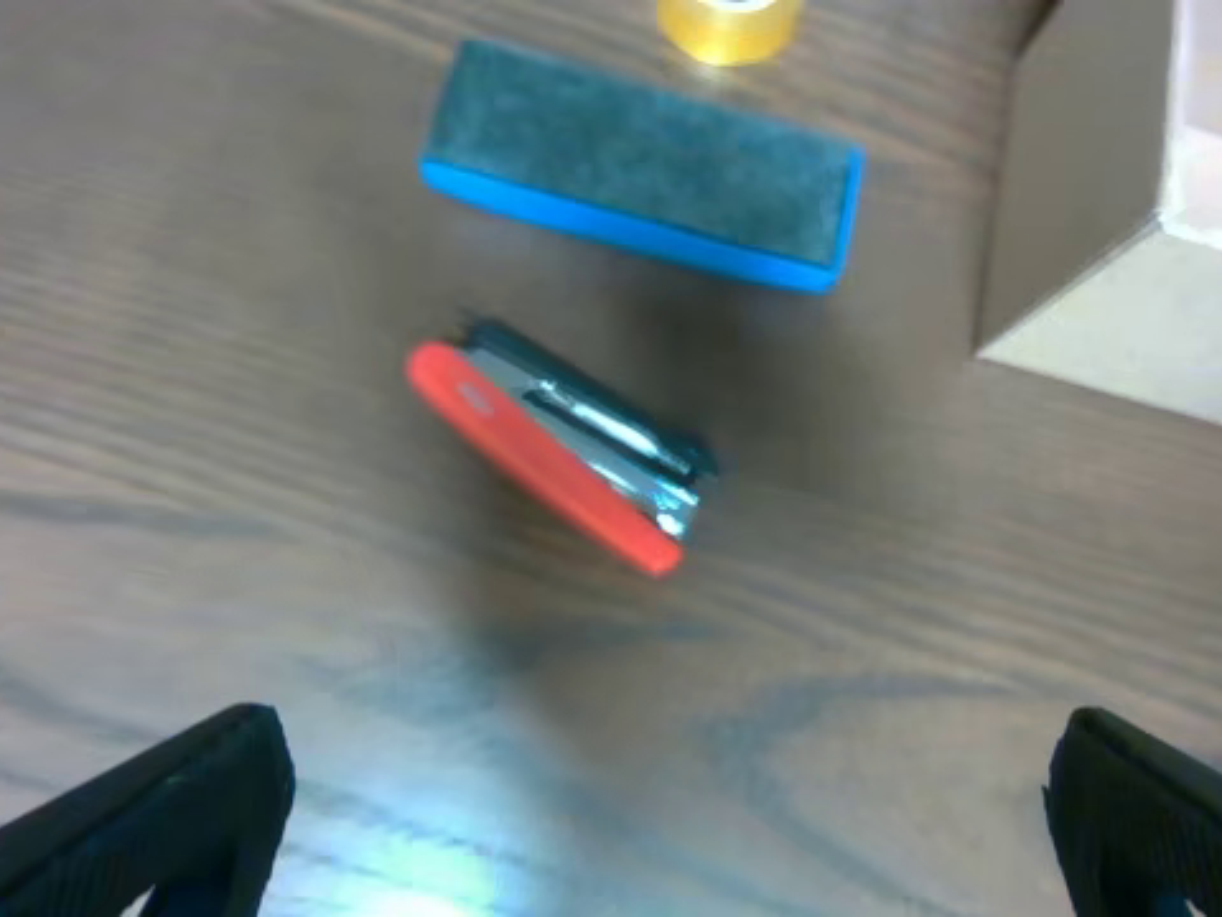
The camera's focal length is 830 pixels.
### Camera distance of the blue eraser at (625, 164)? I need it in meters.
The depth is 0.276 m.

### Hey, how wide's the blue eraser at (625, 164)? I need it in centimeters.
The blue eraser at (625, 164): about 5.5 cm.

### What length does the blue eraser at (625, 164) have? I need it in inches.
5.7 in end to end.

